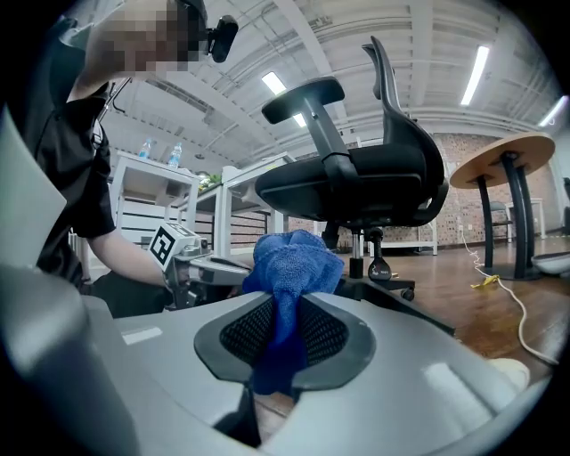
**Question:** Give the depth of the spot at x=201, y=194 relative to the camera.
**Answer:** About 45.0 in.

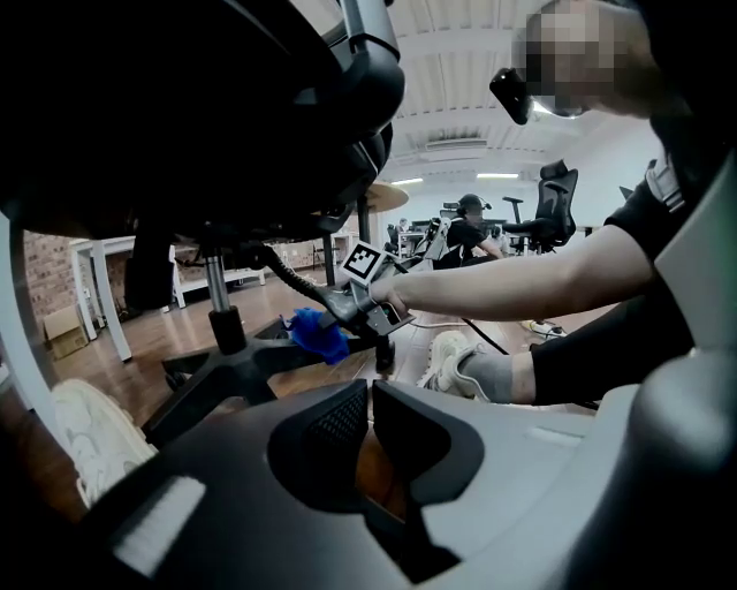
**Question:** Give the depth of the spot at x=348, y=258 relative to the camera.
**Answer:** About 11.9 in.

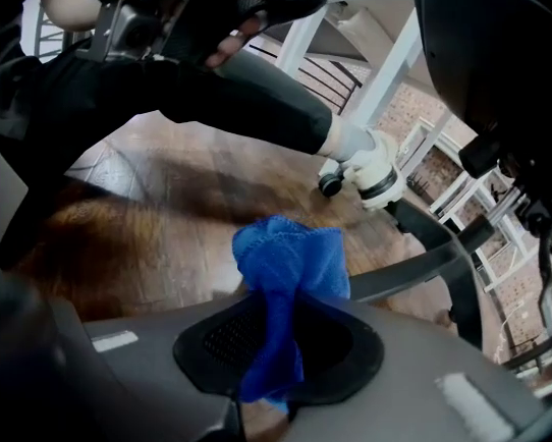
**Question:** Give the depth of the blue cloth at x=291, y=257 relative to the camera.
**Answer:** About 4.3 in.

